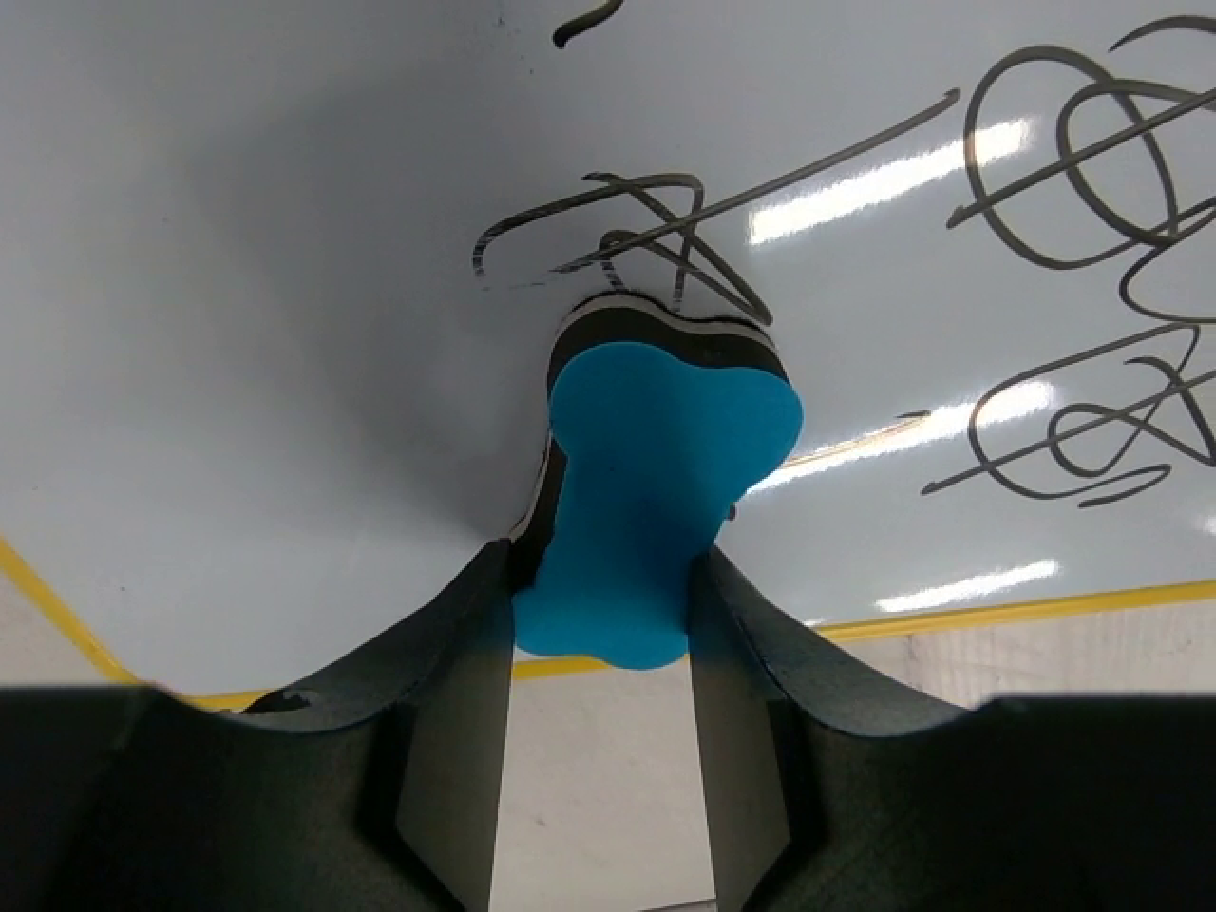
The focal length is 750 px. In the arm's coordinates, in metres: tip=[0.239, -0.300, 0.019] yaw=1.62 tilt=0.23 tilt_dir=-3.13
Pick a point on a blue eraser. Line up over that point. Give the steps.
Blue eraser: pixel (665, 447)
Where the gripper would land: (603, 553)
Error right in the picture: about 0.011 m
Error up in the picture: about 0.034 m
Picture right, in the arm's axes = (cos(yaw), sin(yaw)) = (cos(1.62), sin(1.62)) = (-0.049, 0.999)
Picture up, in the arm's axes = (-sin(yaw), cos(yaw)) = (-0.999, -0.049)
Move = error right * picture right + error up * picture up = 0.011 * (-0.049, 0.999) + 0.034 * (-0.999, -0.049) = (-0.035, 0.009) m
Goal = tip + move = (0.239, -0.300) + (-0.035, 0.009) = (0.204, -0.291) m
Length of the move = sqrt((-0.035)^2 + 0.009^2) = 0.036 m
Lined up to begin with (within 0.02 m)? 0.036 >= 0.02, so no
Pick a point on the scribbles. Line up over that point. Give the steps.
Scribbles: pixel (1074, 162)
Where the gripper would land: (603, 553)
Error right in the picture: about 0.073 m
Error up in the picture: about 0.073 m
Picture right, in the arm's axes = (cos(yaw), sin(yaw)) = (cos(1.62), sin(1.62)) = (-0.049, 0.999)
Picture up, in the arm's axes = (-sin(yaw), cos(yaw)) = (-0.999, -0.049)
Move = error right * picture right + error up * picture up = 0.073 * (-0.049, 0.999) + 0.073 * (-0.999, -0.049) = (-0.077, 0.069) m
Goal = tip + move = (0.239, -0.300) + (-0.077, 0.069) = (0.162, -0.231) m
Length of the move = sqrt((-0.077)^2 + 0.069^2) = 0.103 m
Lined up to begin with (within 0.02 m)? 0.103 >= 0.02, so no
